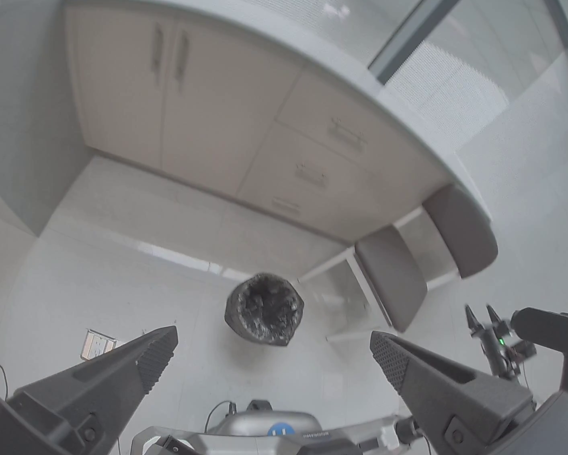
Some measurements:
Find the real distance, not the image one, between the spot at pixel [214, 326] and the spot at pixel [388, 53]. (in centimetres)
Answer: Approx. 142.8cm
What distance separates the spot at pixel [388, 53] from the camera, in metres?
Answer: Approx. 0.732m
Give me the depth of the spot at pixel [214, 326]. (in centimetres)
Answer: Approx. 76.7cm
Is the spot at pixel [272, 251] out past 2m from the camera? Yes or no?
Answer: No
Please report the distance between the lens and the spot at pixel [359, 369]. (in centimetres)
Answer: Approx. 97.3cm
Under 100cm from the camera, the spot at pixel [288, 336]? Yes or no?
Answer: Yes
